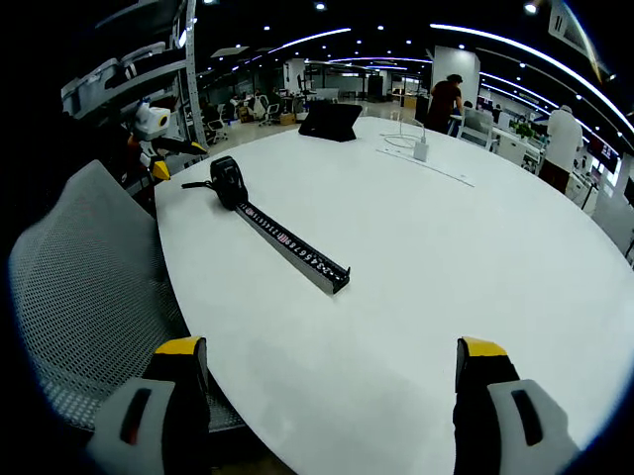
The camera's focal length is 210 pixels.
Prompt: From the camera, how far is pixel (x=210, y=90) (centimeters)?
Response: 408.3

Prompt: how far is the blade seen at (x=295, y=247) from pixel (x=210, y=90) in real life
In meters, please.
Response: 6.562

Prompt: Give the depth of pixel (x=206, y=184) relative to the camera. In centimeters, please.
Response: 43.8

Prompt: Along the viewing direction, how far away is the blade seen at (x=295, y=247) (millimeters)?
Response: 253

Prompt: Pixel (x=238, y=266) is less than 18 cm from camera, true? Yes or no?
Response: No.

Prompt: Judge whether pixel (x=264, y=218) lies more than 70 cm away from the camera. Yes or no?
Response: No.

